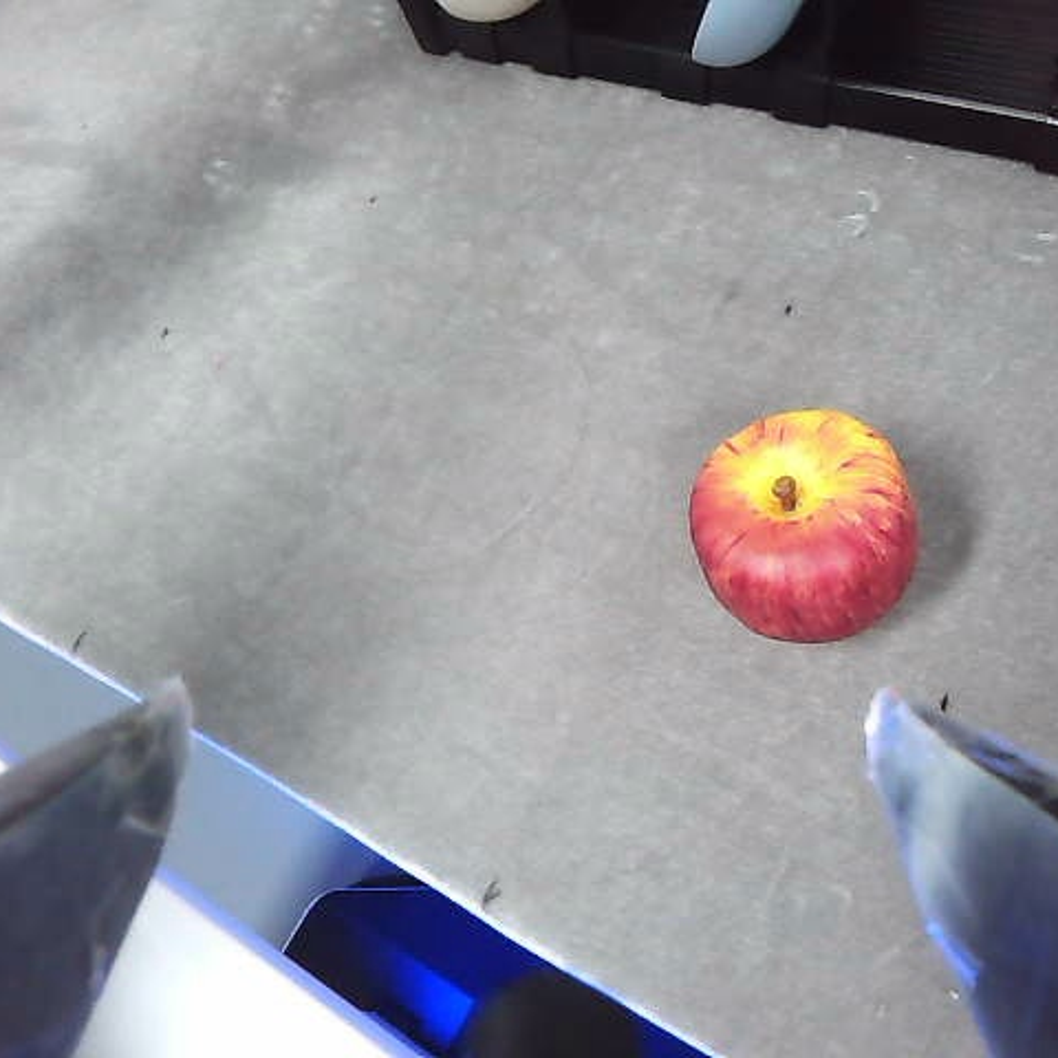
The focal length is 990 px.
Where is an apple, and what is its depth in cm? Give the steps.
Pixel: (801, 501)
Endpoints: (768, 416), (841, 636)
Span in the image = sqrt((841 - 768)**2 + (636 - 416)**2) = 232 px
Real span ~ 7.2 cm
Depth = focal length * real span / span in the image = 990 * 7.2 / 232 = 30.7 cm
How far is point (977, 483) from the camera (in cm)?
35.1
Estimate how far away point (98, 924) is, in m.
0.106
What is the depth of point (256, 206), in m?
0.518
